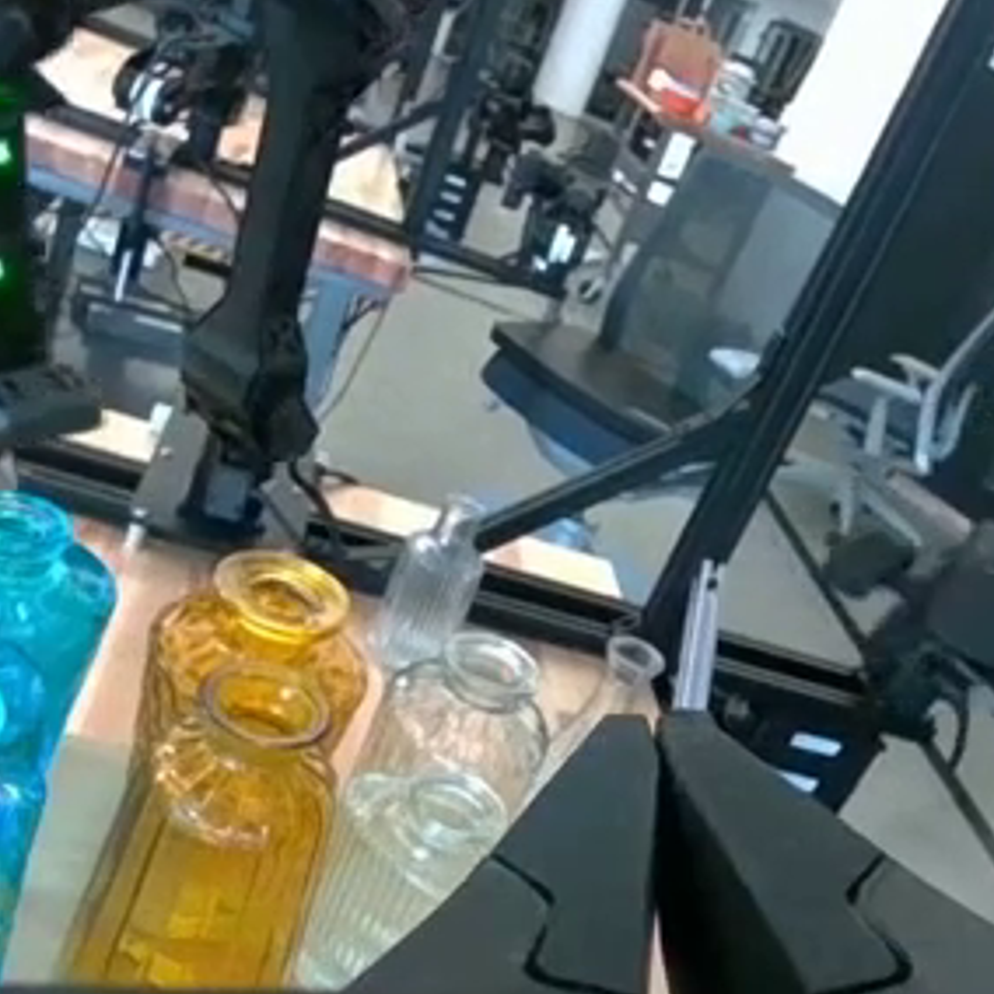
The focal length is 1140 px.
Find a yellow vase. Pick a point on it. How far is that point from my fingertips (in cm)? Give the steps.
Where the fingertips would meet: pixel (661, 769), depth ≈ 11.0 cm
Yellow vase: pixel (194, 904), depth ≈ 30.7 cm
Forward = object depth - fingertip depth = 30.7 - 11.0 = 19.7 cm
Right of the fingertips ≈ -10.8 cm
Down from the fingertips ≈ 7.1 cm
Straight-line distance = √(forward² + right² + down²) = √(19.7² + (-10.8)² + 7.1²) = 23.6 cm
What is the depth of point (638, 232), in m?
2.94
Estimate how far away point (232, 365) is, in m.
0.77
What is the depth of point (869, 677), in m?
1.04
